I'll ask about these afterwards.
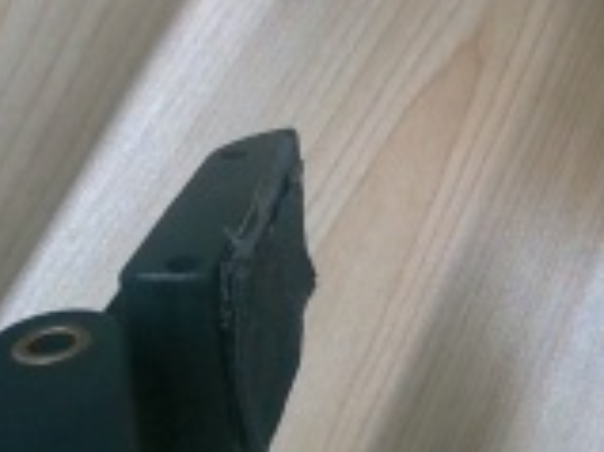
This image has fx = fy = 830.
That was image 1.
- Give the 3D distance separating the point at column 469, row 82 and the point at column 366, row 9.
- 1.0 inches
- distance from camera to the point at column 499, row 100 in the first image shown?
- 6.3 inches
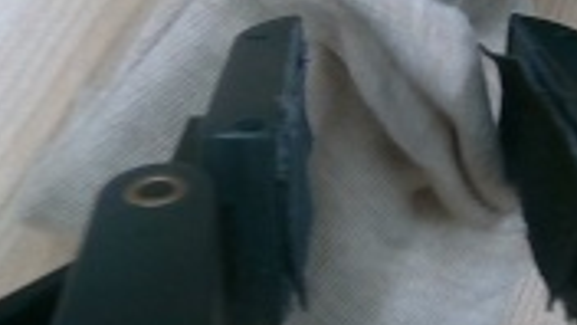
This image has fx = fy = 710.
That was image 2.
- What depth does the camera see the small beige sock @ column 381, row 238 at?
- 5.1 inches
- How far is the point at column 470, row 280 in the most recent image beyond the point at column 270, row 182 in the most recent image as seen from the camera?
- 2.2 inches
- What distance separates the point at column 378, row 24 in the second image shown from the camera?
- 4.0 inches
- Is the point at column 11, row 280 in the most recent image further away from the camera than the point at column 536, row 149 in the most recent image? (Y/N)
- Y
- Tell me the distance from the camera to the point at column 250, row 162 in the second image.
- 3.1 inches
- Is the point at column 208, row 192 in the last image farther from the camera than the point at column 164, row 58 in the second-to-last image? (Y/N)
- N
